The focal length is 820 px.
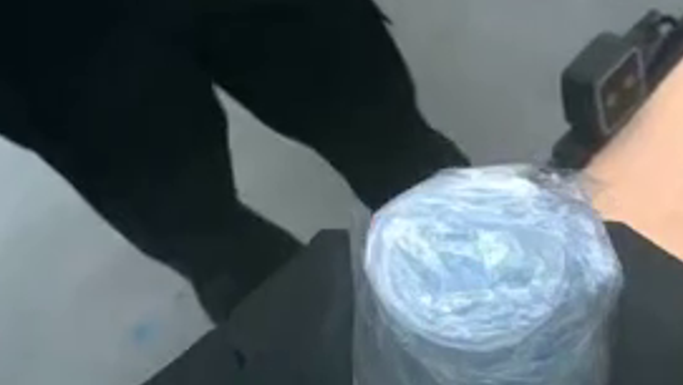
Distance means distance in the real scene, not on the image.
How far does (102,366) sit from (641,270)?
1.619 m

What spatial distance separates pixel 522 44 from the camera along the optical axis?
175.4cm

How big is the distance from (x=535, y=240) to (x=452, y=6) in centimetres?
187.7

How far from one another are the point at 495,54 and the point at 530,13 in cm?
14.3

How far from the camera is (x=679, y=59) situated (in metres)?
0.514

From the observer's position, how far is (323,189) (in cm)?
164.9

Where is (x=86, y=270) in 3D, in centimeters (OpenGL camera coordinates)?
(-53.3, -16.0, -176.6)

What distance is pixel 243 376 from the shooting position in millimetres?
67

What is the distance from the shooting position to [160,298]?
1656mm

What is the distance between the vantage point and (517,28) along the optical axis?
178.4 cm

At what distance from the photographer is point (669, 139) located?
48.0cm

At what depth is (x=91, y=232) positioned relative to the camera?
1.828 meters

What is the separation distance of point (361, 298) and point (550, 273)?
21mm

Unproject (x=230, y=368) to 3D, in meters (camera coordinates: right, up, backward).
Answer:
(-0.009, -0.014, -0.068)

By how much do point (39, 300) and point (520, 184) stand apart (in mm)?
1792

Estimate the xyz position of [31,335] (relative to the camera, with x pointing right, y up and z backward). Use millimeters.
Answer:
(-621, -285, -1702)

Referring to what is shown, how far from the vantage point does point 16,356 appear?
168.2cm
